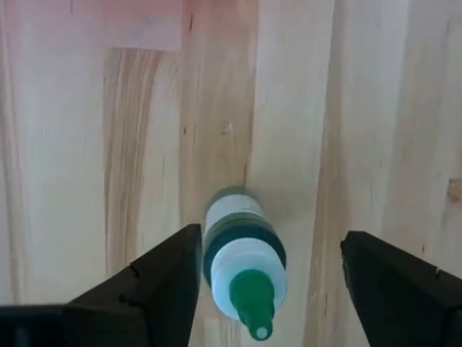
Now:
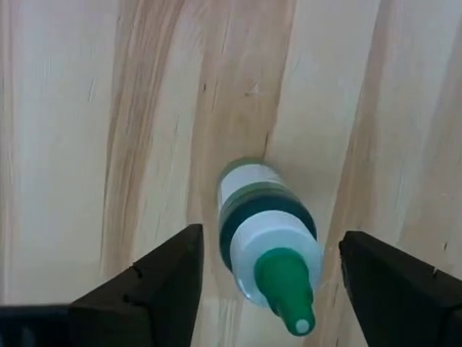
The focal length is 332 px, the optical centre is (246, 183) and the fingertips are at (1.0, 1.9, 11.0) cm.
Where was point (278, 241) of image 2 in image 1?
[249, 264]
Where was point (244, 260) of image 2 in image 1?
[222, 279]
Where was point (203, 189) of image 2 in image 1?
[194, 219]
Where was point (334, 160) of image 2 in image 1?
[309, 180]
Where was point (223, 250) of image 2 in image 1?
[206, 270]
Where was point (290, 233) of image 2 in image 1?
[260, 257]
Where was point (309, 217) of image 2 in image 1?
[278, 239]
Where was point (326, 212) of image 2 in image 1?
[308, 227]
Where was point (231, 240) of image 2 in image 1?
[212, 261]
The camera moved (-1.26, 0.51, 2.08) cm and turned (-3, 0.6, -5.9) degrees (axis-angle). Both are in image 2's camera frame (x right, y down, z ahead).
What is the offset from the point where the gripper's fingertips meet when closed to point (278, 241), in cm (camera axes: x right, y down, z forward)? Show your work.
Match in image 1: (249, 264)
Lens distortion: small
With the camera's turn undone = (249, 264) rotated by (3, -0.6, 5.9) degrees = (238, 246)
Shift in x = 238 - 278 = -40 px
Pixels from centre = 238 - 246 = -8 px
Depth = (focal length * move right - pixels from centre * move ahead) / shift = (332 * (-1.26) - (-8) * 2.08) / (-40) = (-418.32 - (-16.64)) / (-40) = -401.68 / (-40) = 10.0 cm
Right of the camera = (x - centre x) * depth / focal length = (278 - 246) * 10.0 / 332 = 1.0 cm
Down from the camera = (y - centre y) * depth / focal length = (241 - 183) * 10.0 / 332 = 1.7 cm
Offset = (right, down, depth) - fingertips = (1.0, 1.7, 10.0) - (1.0, 1.9, 11.0) = (0.0, -0.2, -1.0) cm
Would the fingertips close on that exact spot? yes
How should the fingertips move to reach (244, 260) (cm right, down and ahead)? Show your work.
Match in image 1: (222, 279)
Lens distortion: small
With the camera's turn undone = (222, 279) rotated by (3, -0.6, 5.9) degrees = (210, 257)
Shift in x = 210 - 244 = -34 px
Pixels from centre = 210 - 246 = -36 px
Depth = (focal length * move right - pixels from centre * move ahead) / shift = (332 * (-1.26) - (-36) * 2.08) / (-34) = (-418.32 - (-74.88)) / (-34) = -343.44 / (-34) = 10.1 cm
Right of the camera = (x - centre x) * depth / focal length = (244 - 246) * 10.1 / 332 = -0.1 cm
Down from the camera = (y - centre y) * depth / focal length = (260 - 183) * 10.1 / 332 = 2.3 cm
Offset = (right, down, depth) - fingertips = (-0.1, 2.3, 10.1) - (1.0, 1.9, 11.0) = (-1.1, 0.4, -0.9) cm
Would the fingertips close on that exact spot? yes
